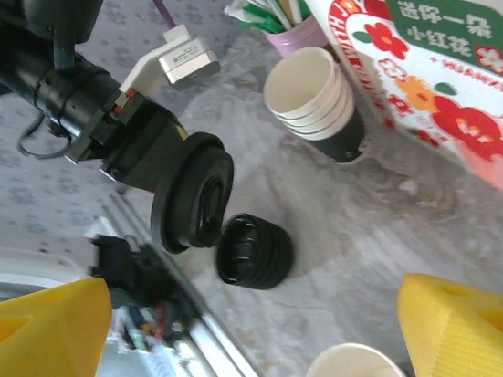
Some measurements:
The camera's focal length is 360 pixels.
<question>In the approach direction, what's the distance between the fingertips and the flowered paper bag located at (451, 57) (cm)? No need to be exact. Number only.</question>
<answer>19</answer>
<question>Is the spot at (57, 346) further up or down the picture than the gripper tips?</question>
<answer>Down.</answer>
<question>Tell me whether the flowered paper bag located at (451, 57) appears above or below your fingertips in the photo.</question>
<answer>Above.</answer>
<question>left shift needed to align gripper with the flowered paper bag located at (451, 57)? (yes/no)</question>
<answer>No.</answer>
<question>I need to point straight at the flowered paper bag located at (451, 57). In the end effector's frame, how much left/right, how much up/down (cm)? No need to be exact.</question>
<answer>right: 15 / up: 3</answer>
